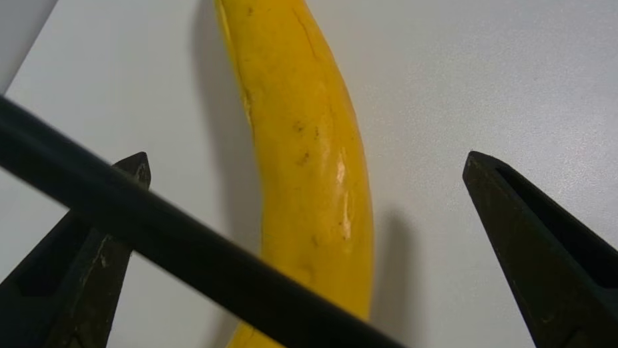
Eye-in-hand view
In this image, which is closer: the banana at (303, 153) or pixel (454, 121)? the banana at (303, 153)
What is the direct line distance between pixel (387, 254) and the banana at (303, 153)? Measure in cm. roughly 5.8 cm
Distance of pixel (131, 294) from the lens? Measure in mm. roughly 162 mm
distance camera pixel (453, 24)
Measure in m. roughly 0.184 m
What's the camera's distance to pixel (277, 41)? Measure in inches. roughly 5.3 in
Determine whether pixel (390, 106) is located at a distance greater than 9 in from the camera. no
